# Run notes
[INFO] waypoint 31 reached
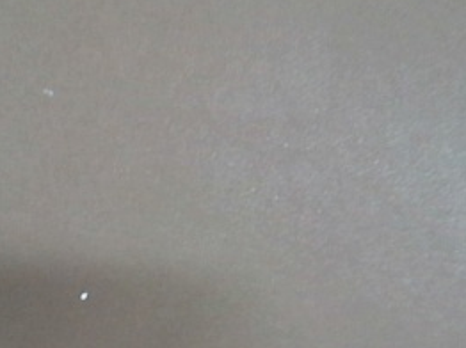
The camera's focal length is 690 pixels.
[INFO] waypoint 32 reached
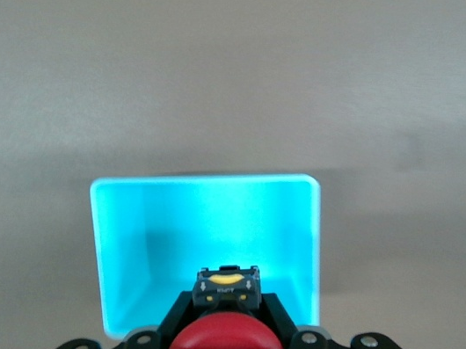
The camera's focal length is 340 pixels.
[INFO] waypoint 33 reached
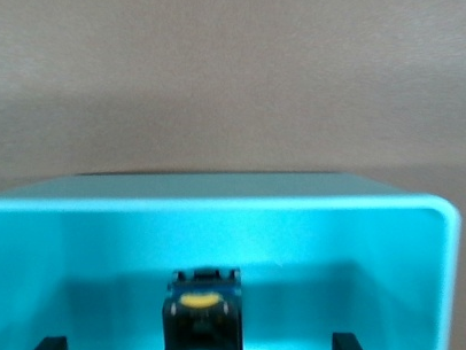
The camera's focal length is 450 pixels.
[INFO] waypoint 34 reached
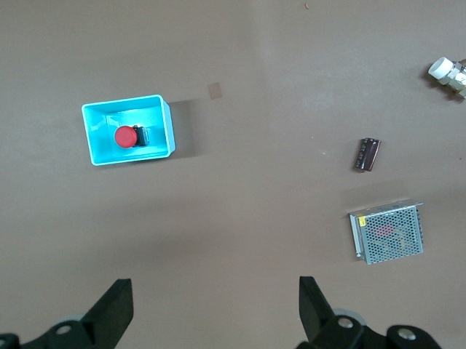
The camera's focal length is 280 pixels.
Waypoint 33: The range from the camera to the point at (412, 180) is 18.8 centimeters.
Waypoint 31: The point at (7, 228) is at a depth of 16.4 centimeters.
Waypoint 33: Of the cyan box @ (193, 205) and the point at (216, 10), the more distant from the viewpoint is the point at (216, 10).
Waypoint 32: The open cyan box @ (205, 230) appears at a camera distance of 28.5 centimeters.
